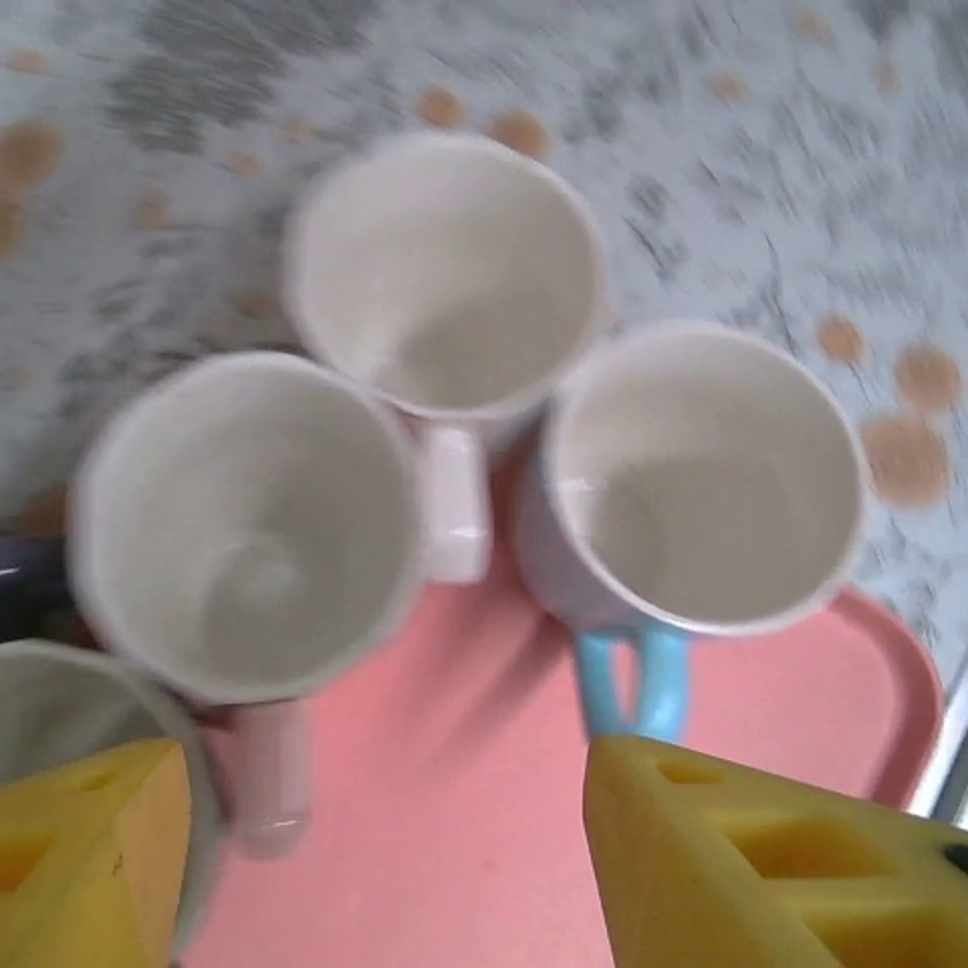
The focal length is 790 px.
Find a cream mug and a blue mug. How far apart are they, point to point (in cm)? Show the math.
Cream mug: at (247, 553), depth ≈ 27.8 cm
Blue mug: at (694, 493), depth ≈ 25.9 cm
Gap across the image ≈ 15.3 cm
Depth gap = 27.8 - 25.9 = 1.9 cm
Distance = √(gap across the image² + depth gap²) = √(15.3² + 1.9²) = 15.4 cm
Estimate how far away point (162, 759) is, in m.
0.09
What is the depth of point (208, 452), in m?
0.22
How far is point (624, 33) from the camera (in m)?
0.37
